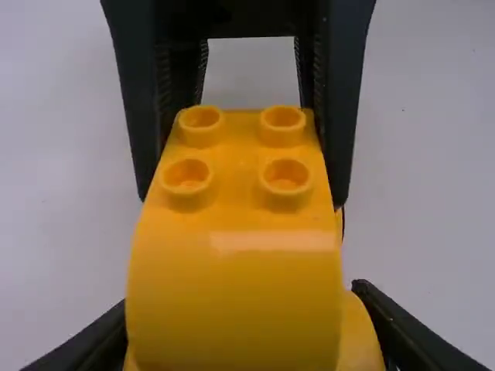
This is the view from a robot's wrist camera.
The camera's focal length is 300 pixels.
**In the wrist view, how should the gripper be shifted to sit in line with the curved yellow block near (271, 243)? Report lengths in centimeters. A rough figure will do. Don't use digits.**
zero centimetres to the right and four centimetres up

